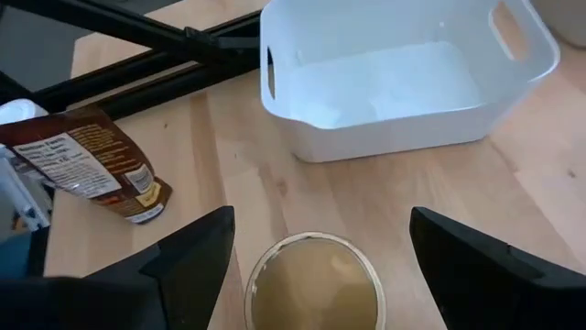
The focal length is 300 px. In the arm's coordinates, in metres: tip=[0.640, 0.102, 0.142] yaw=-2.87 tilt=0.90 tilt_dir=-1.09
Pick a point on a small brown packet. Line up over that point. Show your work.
Small brown packet: at (71, 145)
Going straight down, the gripper lands at: (353, 277)
Offset right in the image ~ -0.180 m
Offset up in the image ~ 0.077 m
Image right, in the arm's axes = (cos(yaw), sin(yaw)) = (cos(-2.87), sin(-2.87)) = (-0.963, -0.268)
Image up, in the arm's axes = (-sin(yaw), cos(yaw)) = (0.268, -0.963)
Move = offset right * image right + offset up * image up = -0.180 * (-0.963, -0.268) + 0.077 * (0.268, -0.963) = (0.194, -0.026) m
Goal = tip + move = (0.640, 0.102) + (0.194, -0.026) = (0.834, 0.076) m
Length of the move = sqrt(0.194**2 + (-0.026)**2) = 0.196 m
Lined up to begin with (within 0.02 m)? 0.196 >= 0.02, so no
